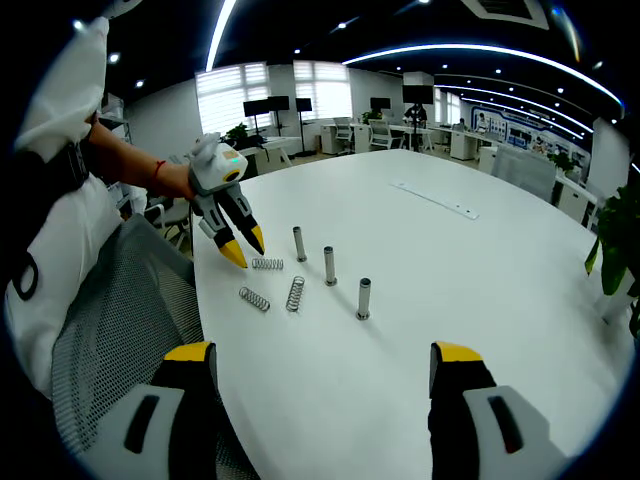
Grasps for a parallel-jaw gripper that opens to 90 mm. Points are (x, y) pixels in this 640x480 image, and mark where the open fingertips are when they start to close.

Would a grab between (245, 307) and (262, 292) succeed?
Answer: Yes

